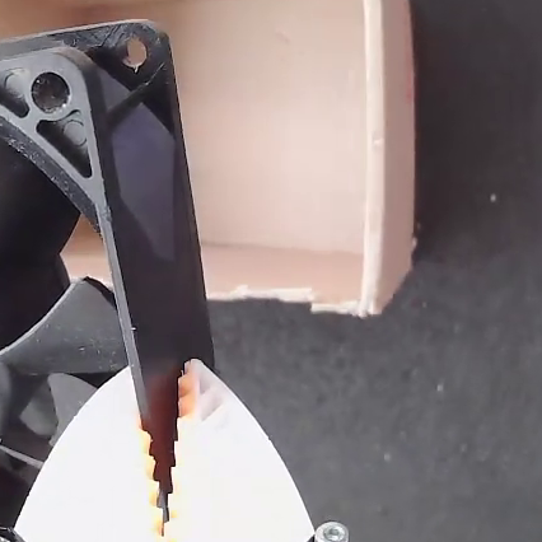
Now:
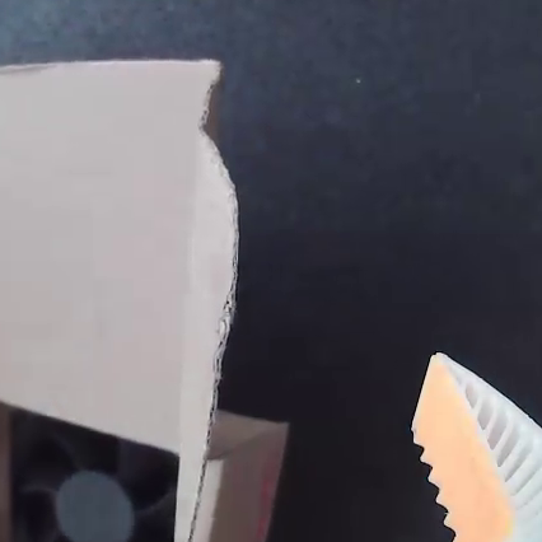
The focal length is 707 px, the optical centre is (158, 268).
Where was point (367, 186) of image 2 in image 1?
out of view
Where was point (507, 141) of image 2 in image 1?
out of view
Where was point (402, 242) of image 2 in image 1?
out of view
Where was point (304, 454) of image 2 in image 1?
[431, 22]
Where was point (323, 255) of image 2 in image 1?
out of view
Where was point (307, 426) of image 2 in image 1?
out of view
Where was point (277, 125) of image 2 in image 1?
out of view
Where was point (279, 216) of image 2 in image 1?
out of view
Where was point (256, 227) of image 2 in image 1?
out of view
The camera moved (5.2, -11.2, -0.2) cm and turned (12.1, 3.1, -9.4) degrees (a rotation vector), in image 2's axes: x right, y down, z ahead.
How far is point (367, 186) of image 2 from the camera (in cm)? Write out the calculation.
Same point in image 1: out of view, so can't triangulate
Estimated depth ≈ 29.4 cm
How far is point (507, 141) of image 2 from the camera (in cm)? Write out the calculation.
Same point in image 1: out of view, so can't triangulate
Estimated depth ≈ 26.7 cm
